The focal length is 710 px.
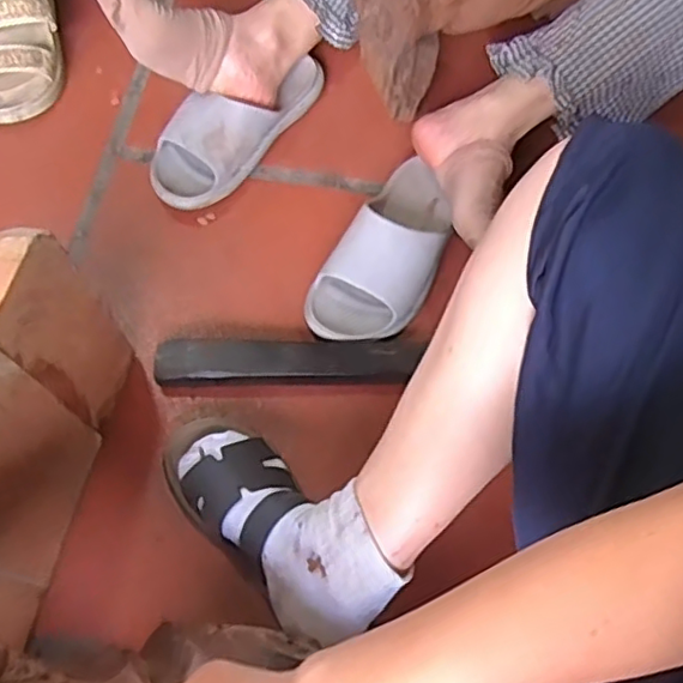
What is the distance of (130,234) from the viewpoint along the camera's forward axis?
2.548 feet

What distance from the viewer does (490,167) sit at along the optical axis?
0.69 m

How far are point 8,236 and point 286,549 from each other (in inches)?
12.15

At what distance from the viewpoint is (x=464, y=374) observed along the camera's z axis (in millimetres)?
495

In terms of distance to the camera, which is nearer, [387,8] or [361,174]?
[387,8]

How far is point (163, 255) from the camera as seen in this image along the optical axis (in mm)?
765

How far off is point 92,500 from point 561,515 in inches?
16.53

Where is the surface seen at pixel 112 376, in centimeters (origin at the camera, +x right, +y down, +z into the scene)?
(-21.6, 3.3, 66.1)

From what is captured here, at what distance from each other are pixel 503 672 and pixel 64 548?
17.92 inches

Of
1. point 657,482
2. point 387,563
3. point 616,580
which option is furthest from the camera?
point 387,563

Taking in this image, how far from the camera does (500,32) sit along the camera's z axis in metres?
0.87

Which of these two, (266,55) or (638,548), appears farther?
(266,55)

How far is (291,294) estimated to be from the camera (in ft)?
2.42

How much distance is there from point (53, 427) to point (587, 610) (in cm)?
44.3

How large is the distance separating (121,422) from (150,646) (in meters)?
0.24

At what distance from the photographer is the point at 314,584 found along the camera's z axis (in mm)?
525

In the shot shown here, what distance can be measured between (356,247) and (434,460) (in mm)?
272

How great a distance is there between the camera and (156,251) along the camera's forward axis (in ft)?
2.52

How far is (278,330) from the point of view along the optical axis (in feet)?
2.37

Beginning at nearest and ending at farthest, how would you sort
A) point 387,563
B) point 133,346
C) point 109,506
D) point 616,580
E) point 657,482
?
point 616,580, point 657,482, point 387,563, point 109,506, point 133,346

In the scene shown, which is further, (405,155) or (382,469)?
(405,155)

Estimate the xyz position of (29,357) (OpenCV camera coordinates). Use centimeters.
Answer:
(-23.4, 1.2, 52.3)

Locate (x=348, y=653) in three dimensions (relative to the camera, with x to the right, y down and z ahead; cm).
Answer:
(0.3, 14.8, 33.7)
